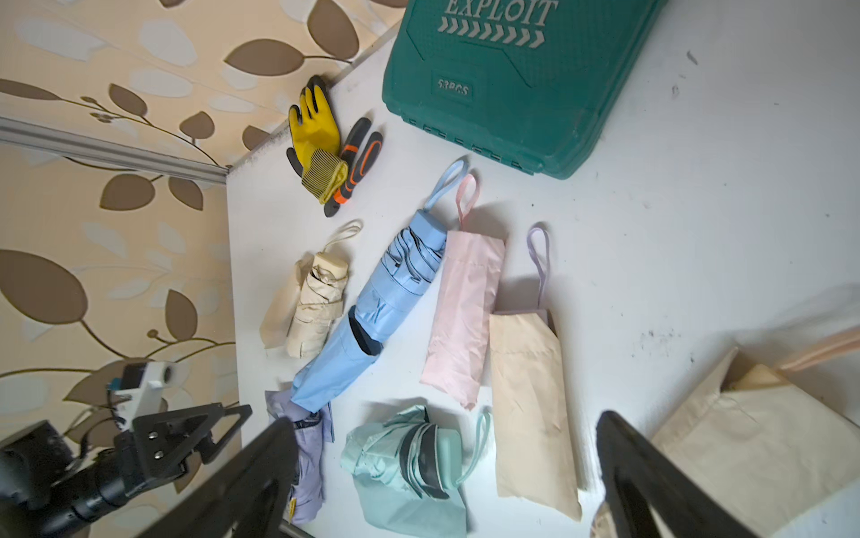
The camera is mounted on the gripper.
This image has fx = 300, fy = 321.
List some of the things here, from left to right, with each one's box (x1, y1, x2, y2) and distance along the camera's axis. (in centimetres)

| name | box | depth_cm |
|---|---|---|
| beige folded umbrella | [260, 220, 362, 361] | 46.7 |
| purple folded umbrella | [265, 389, 333, 524] | 48.4 |
| yellow black work glove | [288, 78, 340, 169] | 50.5 |
| blue folded umbrella | [292, 160, 467, 412] | 35.6 |
| black orange pliers | [324, 117, 383, 217] | 43.1 |
| teal folded umbrella | [341, 405, 490, 538] | 34.1 |
| green plastic tool case | [383, 0, 665, 179] | 24.9 |
| pink folded umbrella | [420, 174, 505, 410] | 30.5 |
| beige folded umbrella | [489, 226, 582, 521] | 26.9 |

